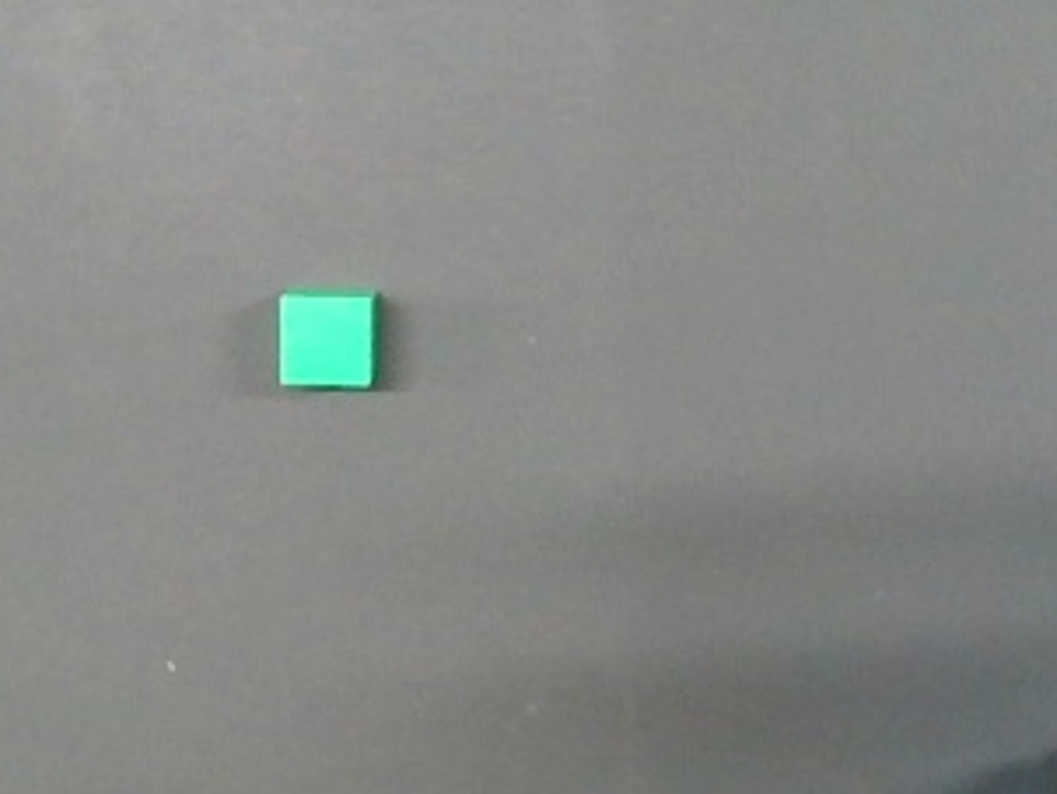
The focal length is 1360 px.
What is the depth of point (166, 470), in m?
0.57
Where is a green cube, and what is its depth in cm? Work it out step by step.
Pixel: (327, 327)
Edges: (329, 292), (329, 386)
Size in the image = 386 − 292 = 94 px
Actual size ≈ 3.7 cm
Depth = focal length × actual size ÷ size in the image = 1360 × 3.7 ÷ 94 = 53.5 cm
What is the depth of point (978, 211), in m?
0.55
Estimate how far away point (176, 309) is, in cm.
55.8
